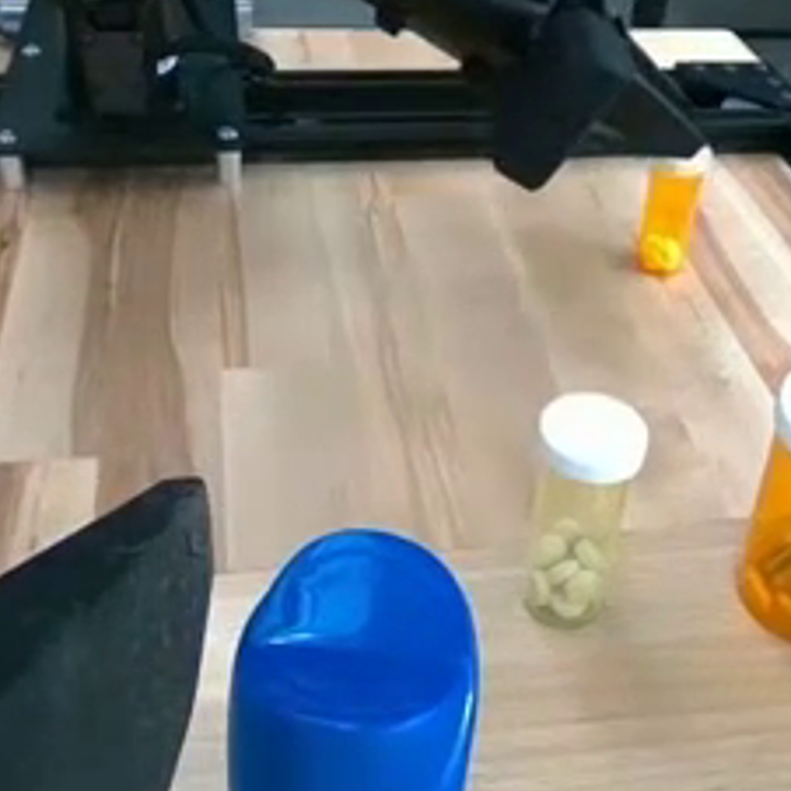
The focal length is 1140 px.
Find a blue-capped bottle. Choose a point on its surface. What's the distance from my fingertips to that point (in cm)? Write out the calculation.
Where the fingertips would meet: pixel (542, 521), depth ≈ 10.9 cm
Blue-capped bottle: pixel (358, 712), depth ≈ 17.2 cm
Ahead = object depth − fingertip depth = 17.2 − 10.9 = 6.3 cm
Right of the fingertips ≈ -2.2 cm
Down from the fingertips ≈ 4.0 cm
Distance = √(ahead² + right² + down²) = √(6.3² + (-2.2)² + 4.0²) = 7.8 cm
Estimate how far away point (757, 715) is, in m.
0.286
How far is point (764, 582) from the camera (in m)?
0.303
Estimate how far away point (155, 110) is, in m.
0.578
